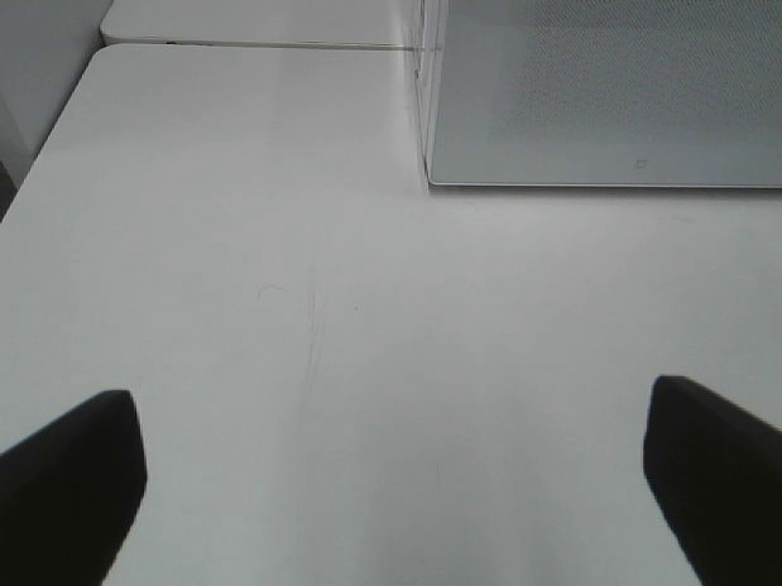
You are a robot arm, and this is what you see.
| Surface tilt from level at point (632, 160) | 90° |
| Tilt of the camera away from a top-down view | 40° |
